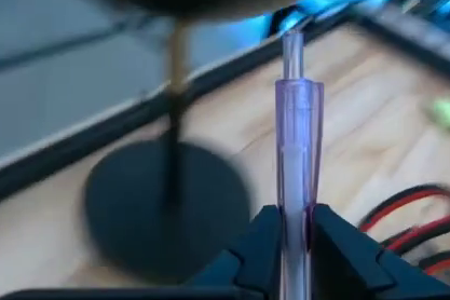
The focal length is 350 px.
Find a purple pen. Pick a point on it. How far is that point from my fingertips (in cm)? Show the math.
Where the fingertips would meet: at (297, 223), depth ≈ 11.0 cm
Purple pen: at (298, 92), depth ≈ 10.3 cm
Forward = object depth - fingertip depth = 10.3 - 11.0 = -0.7 cm
Right of the fingertips ≈ 0.0 cm
Down from the fingertips ≈ -4.0 cm
Straight-line distance = √(forward² + right² + down²) = √((-0.7)² + 0.0² + (-4.0)²) = 4.1 cm
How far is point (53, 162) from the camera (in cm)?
31.5
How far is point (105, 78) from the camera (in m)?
1.683
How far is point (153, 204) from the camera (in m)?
0.298
